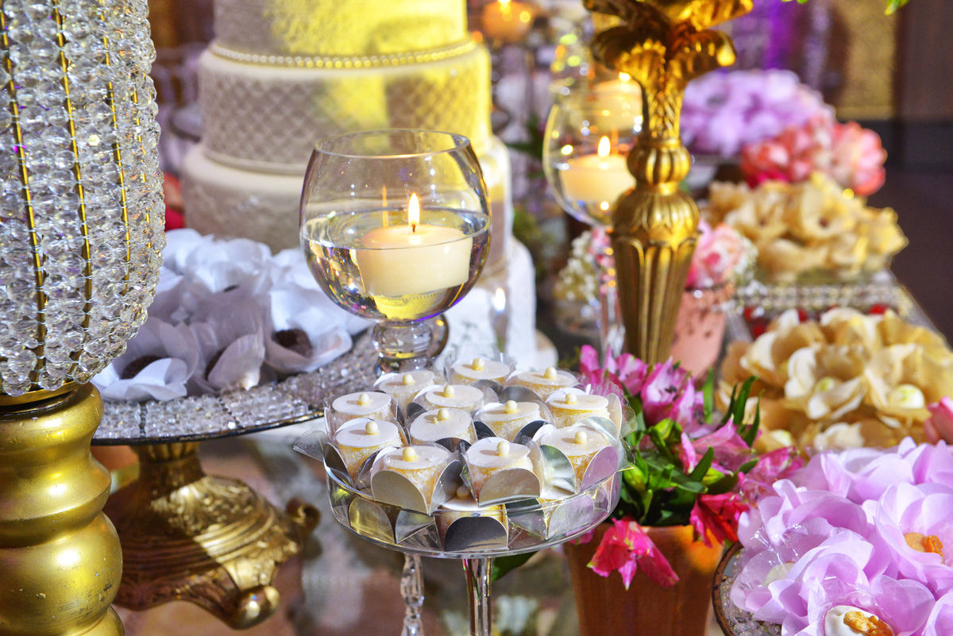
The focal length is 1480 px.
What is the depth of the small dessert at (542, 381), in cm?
90.8
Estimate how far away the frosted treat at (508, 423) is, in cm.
82.0
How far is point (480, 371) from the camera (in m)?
0.866
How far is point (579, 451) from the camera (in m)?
0.770
